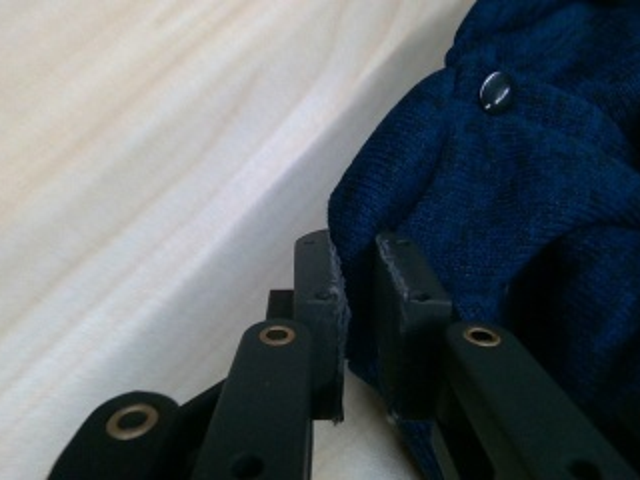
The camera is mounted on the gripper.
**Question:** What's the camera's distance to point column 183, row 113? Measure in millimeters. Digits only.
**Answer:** 170

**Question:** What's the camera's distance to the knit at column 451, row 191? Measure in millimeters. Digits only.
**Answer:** 104

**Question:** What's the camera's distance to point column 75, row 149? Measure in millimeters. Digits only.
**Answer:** 160

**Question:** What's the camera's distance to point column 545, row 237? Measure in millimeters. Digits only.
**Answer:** 105

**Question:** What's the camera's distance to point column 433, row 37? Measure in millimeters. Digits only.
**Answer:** 199

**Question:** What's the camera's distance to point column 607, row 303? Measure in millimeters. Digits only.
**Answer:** 95

